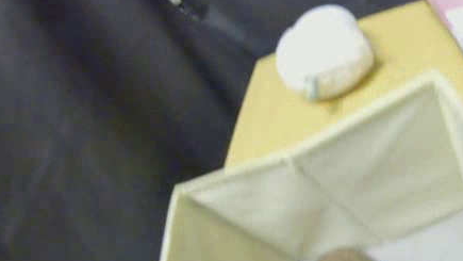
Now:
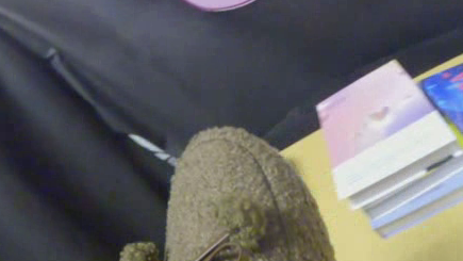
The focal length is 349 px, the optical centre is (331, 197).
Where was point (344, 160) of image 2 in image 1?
[460, 6]
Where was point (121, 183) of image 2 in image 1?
[148, 43]
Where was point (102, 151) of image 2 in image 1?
[133, 4]
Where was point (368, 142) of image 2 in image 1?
out of view
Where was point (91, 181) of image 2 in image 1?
[112, 35]
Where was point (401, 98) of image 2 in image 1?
out of view
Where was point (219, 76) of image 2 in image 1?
out of view
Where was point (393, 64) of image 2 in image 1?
out of view
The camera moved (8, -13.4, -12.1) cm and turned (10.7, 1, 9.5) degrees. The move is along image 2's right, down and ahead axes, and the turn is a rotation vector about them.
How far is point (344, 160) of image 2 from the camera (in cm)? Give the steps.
Match in image 1: (460, 6)
Lens distortion: too large to triangulate
Depth: about 47.0 cm
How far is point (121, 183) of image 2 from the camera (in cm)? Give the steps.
Match in image 1: (148, 43)
Lens distortion: too large to triangulate
Depth: about 70.1 cm
